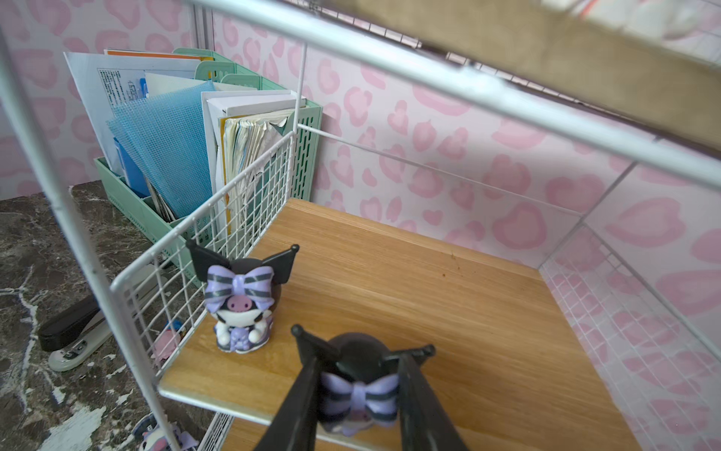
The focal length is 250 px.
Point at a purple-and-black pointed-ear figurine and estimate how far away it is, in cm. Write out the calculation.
Position in the image: (244, 280)
Endpoints: (238, 353), (242, 258)
Apparent size = √((242 − 238)² + (353 − 258)²) = 95 px
Actual size ≈ 5.0 cm
Distance from the camera = focal length × actual size ÷ apparent size = 250 × 5.0 ÷ 95 = 13.2 cm
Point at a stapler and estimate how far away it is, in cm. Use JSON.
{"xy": [76, 331], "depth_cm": 31.0}
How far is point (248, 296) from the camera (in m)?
0.124
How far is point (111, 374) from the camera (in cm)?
32.6
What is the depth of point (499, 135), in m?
0.362
